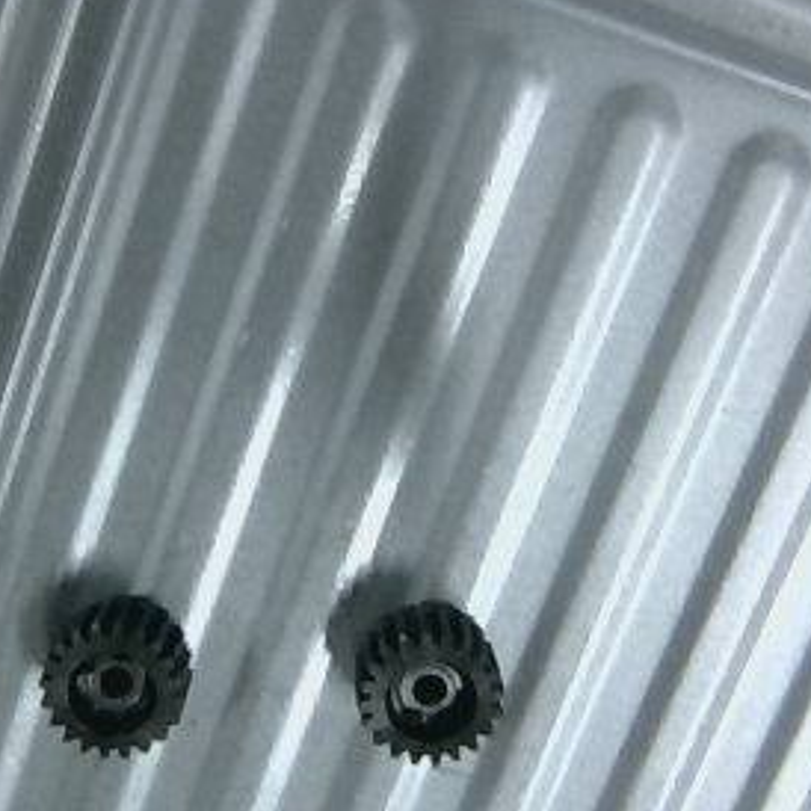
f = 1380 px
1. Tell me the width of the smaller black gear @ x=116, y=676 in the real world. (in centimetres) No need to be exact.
2 centimetres
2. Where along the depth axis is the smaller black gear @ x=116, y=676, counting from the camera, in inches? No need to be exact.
8 inches
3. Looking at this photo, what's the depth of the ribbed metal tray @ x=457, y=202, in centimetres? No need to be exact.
20 centimetres
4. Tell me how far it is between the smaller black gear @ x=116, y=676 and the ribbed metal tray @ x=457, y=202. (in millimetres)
87 millimetres
